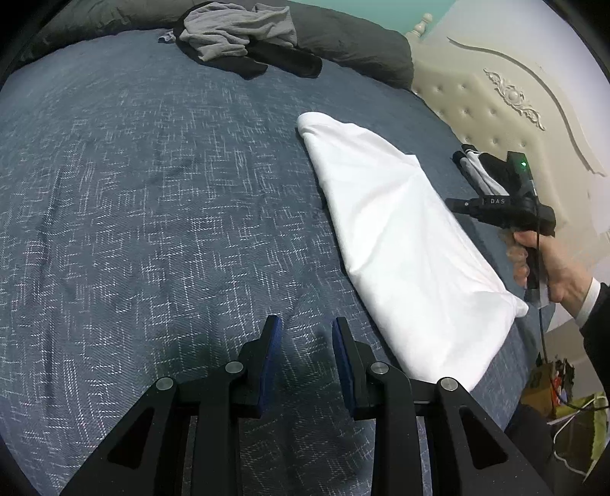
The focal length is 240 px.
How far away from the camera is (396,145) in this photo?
1.367 feet

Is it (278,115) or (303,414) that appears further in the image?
(278,115)

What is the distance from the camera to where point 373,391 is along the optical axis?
0.233 feet

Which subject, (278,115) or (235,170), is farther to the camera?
(278,115)

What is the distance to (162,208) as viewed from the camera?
0.473ft

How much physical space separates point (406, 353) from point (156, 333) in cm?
16.5

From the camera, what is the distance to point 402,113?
62.6 cm

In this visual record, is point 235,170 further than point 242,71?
No

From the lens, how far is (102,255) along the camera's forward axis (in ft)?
0.36

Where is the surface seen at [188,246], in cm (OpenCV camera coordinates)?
(-7.7, -0.9, 14.4)

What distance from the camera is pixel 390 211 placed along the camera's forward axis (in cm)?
23.9

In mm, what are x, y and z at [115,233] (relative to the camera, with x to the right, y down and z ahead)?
(-127, -17, 121)

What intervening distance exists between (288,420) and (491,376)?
261 mm

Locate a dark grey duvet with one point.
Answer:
(362, 42)

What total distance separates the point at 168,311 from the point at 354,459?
15.0cm

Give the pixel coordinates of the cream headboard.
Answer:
(496,111)

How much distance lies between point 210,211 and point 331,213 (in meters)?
0.10

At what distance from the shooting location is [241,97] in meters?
0.25

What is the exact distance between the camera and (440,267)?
9.09 inches

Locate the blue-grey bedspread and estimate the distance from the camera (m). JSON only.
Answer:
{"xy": [153, 191], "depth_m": 0.145}
